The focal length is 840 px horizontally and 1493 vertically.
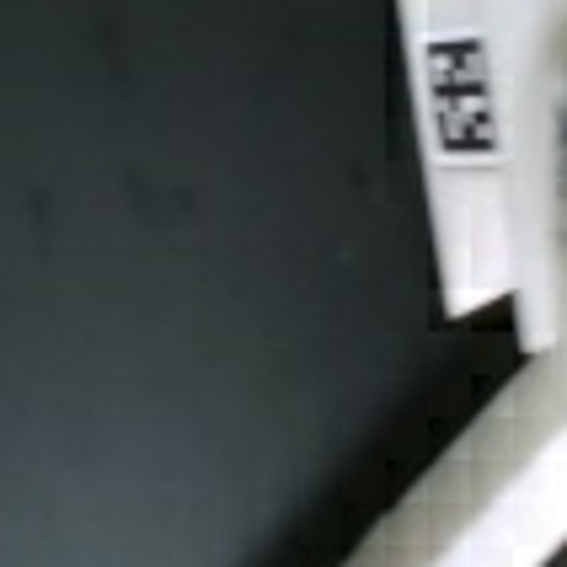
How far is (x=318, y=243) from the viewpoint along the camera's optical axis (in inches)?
10.75

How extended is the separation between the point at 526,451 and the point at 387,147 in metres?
0.070

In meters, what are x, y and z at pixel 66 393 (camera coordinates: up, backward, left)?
(-0.020, -0.287, 0.069)

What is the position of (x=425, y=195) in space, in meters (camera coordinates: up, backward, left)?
(0.016, -0.269, -0.045)

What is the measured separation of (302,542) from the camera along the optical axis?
0.976 feet

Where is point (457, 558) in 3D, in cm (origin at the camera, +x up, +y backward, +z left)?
(-4.9, -26.3, -5.5)

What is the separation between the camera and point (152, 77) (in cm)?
26.3

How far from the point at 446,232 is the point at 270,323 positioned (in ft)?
0.199

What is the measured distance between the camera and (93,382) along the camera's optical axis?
286mm

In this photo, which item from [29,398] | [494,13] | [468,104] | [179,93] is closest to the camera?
[494,13]

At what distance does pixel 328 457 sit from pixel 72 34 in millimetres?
112

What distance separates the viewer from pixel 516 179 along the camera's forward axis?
20.1cm

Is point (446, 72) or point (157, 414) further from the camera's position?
point (157, 414)

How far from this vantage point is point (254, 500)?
0.294 m

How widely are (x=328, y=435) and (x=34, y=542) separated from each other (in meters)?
0.101

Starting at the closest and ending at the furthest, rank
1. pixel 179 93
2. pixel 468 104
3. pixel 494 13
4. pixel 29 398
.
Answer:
pixel 494 13, pixel 468 104, pixel 179 93, pixel 29 398

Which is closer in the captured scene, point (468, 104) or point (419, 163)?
point (468, 104)

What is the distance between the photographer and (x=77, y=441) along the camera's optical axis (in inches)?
11.46

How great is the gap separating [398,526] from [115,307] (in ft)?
0.333

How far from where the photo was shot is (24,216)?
27.4cm

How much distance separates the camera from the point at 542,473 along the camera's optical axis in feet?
0.837

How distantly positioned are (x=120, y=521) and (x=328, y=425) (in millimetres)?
73

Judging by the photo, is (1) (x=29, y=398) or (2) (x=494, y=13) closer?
(2) (x=494, y=13)
